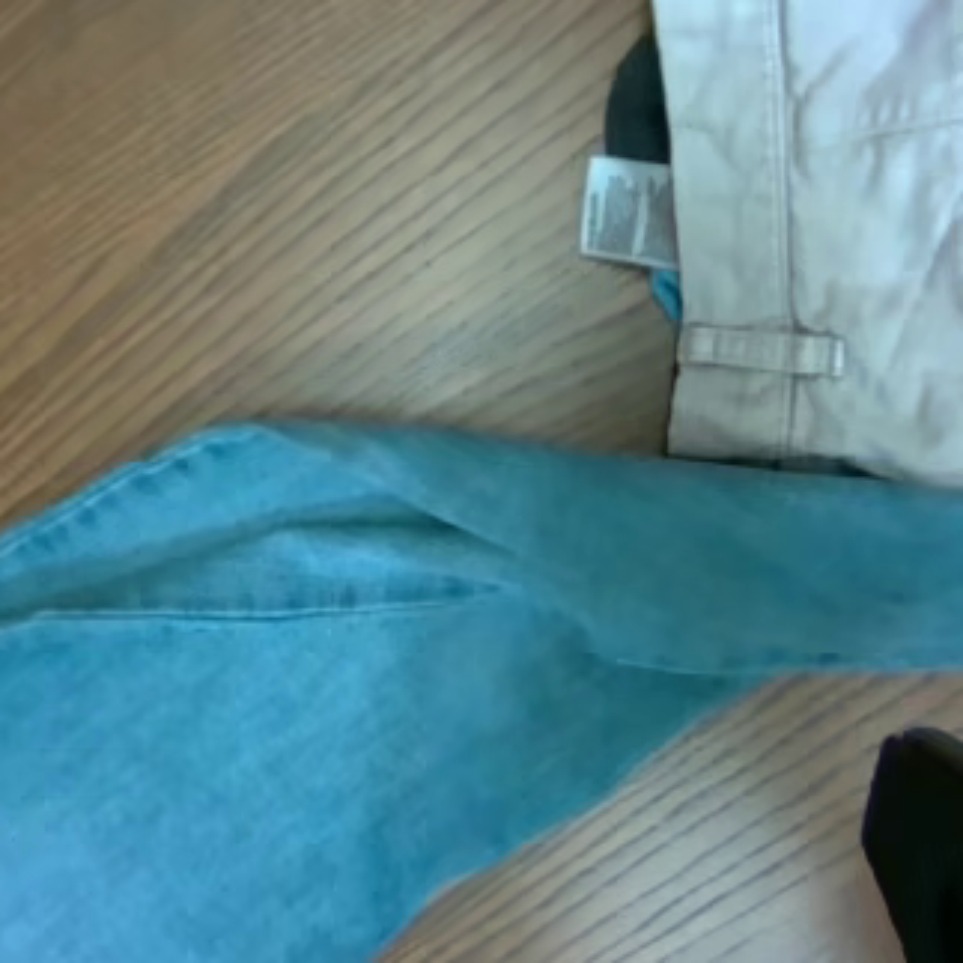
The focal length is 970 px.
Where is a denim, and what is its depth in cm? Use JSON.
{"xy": [329, 651], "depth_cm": 39.4}
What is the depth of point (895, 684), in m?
0.366
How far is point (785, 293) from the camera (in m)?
0.300
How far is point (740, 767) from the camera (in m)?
0.376
